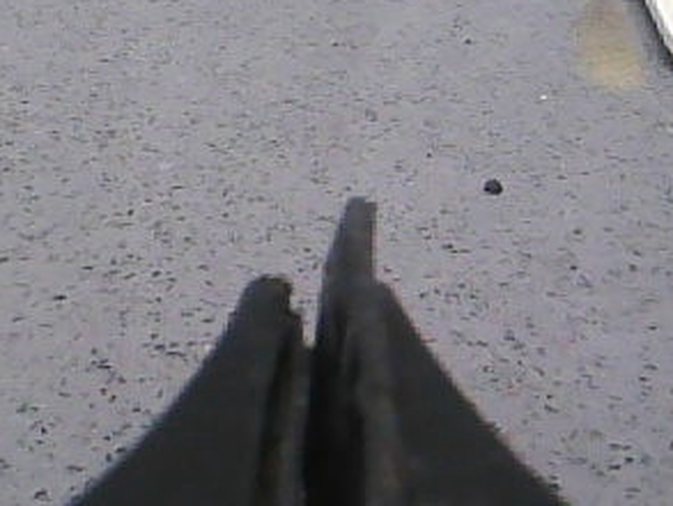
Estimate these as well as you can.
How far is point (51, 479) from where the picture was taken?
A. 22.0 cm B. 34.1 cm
A
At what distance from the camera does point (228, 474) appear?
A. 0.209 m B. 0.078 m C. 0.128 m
B
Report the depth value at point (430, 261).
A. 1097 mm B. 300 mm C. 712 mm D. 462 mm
B
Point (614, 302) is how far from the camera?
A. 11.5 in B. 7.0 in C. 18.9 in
A
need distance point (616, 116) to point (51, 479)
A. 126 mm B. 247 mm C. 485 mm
B
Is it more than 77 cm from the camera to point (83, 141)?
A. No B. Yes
A
